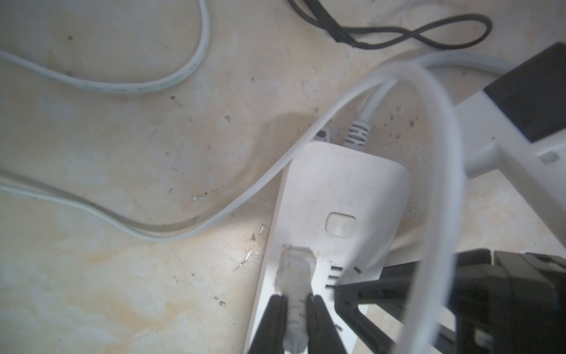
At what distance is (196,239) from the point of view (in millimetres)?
129

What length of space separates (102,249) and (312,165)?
0.452 feet

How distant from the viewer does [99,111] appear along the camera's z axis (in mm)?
105

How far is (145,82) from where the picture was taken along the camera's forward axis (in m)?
0.10

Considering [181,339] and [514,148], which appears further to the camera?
[181,339]

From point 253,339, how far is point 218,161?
86mm

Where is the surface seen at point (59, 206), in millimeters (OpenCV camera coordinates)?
(-130, 14, 113)

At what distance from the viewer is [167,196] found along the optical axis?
0.12 m

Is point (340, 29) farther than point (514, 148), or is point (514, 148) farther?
point (340, 29)

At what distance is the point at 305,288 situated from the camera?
8.8cm

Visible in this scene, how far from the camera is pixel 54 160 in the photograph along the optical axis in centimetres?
10.7

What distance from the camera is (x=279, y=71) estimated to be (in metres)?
0.11

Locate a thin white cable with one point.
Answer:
(172, 83)

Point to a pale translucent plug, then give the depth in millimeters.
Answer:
(295, 273), 95 millimeters

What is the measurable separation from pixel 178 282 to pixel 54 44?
0.14 m

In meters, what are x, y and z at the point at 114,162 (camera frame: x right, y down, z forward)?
(-0.096, -0.010, 0.111)

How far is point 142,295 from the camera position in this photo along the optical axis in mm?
133

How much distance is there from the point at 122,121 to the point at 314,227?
0.12 m

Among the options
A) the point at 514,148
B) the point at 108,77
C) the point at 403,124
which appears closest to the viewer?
the point at 514,148
